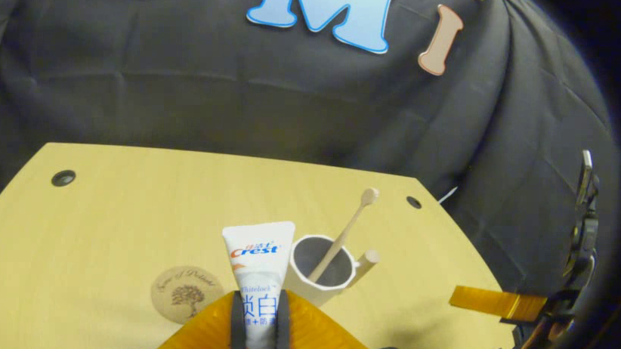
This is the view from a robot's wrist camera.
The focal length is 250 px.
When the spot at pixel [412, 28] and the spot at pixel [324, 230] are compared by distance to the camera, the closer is the spot at pixel [324, 230].
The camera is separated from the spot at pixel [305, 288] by 23.7 centimetres.
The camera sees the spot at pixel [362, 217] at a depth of 57.3 centimetres.
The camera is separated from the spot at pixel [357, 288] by 38.3 centimetres.
